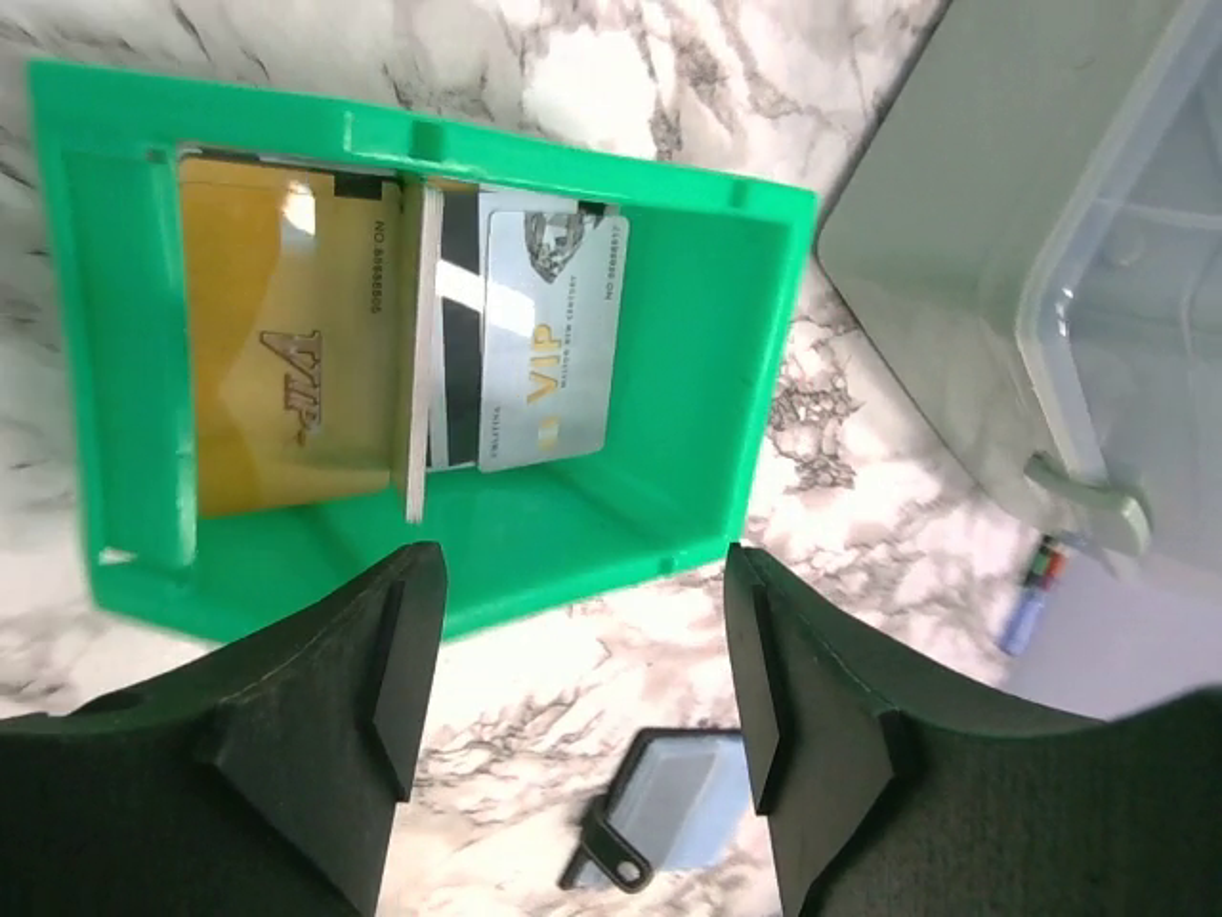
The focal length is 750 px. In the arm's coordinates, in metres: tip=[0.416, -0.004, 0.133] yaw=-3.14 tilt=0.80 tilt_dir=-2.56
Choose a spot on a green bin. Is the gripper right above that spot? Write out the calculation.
Green bin: at (573, 182)
Where the gripper would land: (422, 452)
Gap right in the picture ≈ 0.029 m
Gap up in the picture ≈ 0.067 m
Picture right, in the arm's axes = (cos(yaw), sin(yaw)) = (cos(-3.14), sin(-3.14)) = (-1.000, -0.002)
Picture up, in the arm's axes = (-sin(yaw), cos(yaw)) = (0.002, -1.000)
Move = gap right × picture right + gap up × picture up = 0.029 × (-1.000, -0.002) + 0.067 × (0.002, -1.000) = (-0.029, -0.067) m
New position = tip + move = (0.416, -0.004) + (-0.029, -0.067) = (0.387, -0.071) m
Distance to move = √((-0.029)² + (-0.067)²) = 0.073 m
Lined up (within 0.02 m)? 0.073 ≥ 0.02, so no
